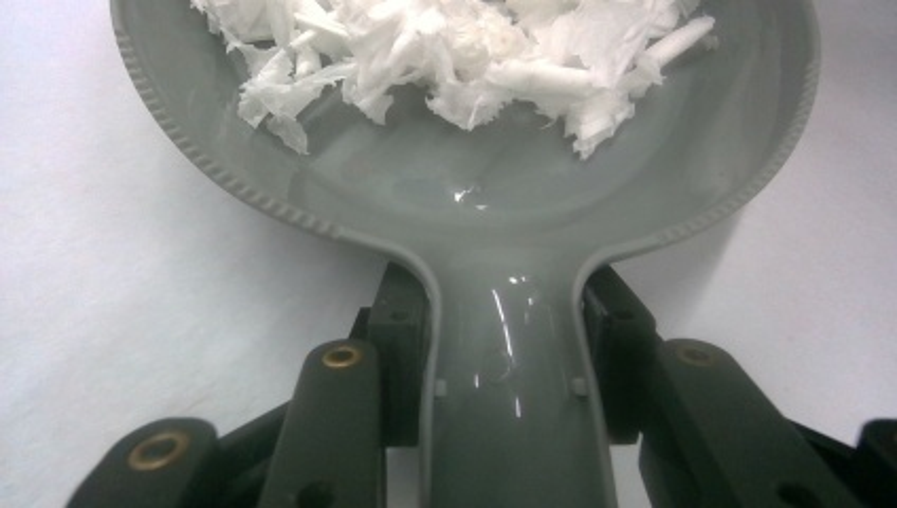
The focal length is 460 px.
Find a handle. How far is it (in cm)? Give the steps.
Location: (513, 424)
Endpoints: (426, 387), (593, 387)
Span in pixels = 593 - 426 = 167 px
True span ~ 2.6 cm
Distance from the camera = focal length * true span / span in pixels = 460 * 2.6 / 167 = 7.2 cm
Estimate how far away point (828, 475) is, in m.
0.048
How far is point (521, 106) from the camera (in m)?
0.144
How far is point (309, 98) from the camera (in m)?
0.124
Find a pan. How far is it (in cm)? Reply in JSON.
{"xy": [502, 216], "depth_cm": 11.6}
